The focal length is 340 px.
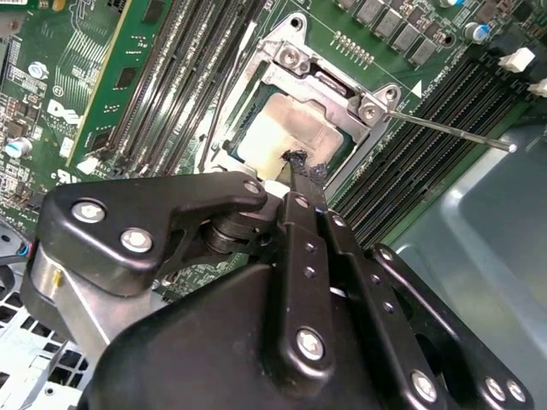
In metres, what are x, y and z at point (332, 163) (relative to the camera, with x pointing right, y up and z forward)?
(0.032, 0.021, 0.180)

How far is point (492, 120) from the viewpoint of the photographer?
16.7 cm

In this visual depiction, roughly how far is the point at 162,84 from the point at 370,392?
0.493 feet

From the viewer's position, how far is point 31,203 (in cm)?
19.9

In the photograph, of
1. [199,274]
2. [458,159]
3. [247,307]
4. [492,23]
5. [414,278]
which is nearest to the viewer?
[247,307]

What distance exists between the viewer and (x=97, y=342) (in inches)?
2.50

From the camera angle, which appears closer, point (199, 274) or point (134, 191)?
point (134, 191)

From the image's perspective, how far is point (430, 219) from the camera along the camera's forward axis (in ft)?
0.633

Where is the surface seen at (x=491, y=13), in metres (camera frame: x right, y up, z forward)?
(0.095, 0.082, 0.145)

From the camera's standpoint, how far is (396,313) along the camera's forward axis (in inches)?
3.30

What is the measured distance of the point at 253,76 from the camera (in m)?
0.159

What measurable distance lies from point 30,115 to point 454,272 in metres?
0.225

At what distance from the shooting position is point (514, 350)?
0.123 m

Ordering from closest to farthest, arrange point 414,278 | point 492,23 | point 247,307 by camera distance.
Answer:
point 247,307 → point 414,278 → point 492,23

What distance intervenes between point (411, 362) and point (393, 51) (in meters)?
0.136

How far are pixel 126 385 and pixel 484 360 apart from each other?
3.46 inches

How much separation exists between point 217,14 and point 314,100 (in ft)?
0.187

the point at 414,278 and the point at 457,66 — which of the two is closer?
the point at 414,278

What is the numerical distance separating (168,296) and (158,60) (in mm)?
156

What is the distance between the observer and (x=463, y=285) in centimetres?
15.4

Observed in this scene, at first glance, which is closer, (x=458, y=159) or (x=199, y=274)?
(x=458, y=159)

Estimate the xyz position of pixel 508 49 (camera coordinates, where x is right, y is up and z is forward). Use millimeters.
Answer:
(97, 63, 137)

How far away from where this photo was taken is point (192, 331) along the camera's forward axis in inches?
2.41
